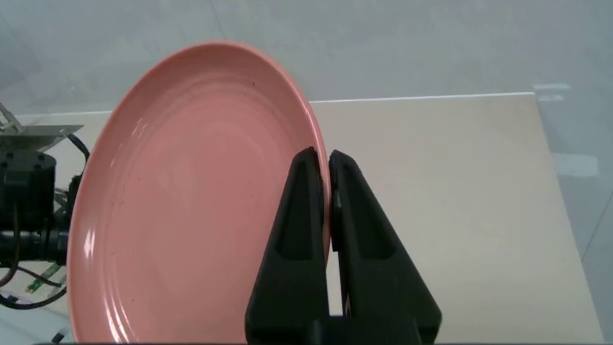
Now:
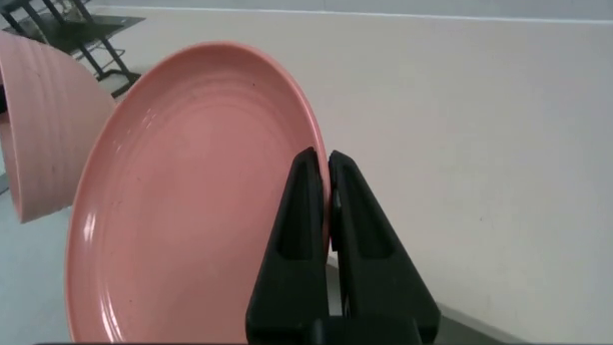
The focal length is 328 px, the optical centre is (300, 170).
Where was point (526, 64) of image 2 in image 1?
[417, 147]
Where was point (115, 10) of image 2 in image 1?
[55, 118]
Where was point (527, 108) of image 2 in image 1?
[417, 198]
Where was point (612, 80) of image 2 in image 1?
[484, 158]
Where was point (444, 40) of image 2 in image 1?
[349, 127]
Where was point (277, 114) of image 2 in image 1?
moved
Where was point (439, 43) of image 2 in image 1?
[345, 131]
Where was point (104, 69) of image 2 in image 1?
hidden
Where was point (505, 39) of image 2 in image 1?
[400, 121]
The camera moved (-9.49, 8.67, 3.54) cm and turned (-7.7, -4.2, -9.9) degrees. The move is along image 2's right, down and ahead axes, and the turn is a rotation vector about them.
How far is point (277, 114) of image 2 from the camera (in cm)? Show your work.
Same point in image 1: it moved, so can't triangulate
Depth ≈ 14.7 cm
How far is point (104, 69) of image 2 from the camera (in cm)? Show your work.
Same point in image 1: hidden, so can't triangulate
Depth ≈ 76.0 cm
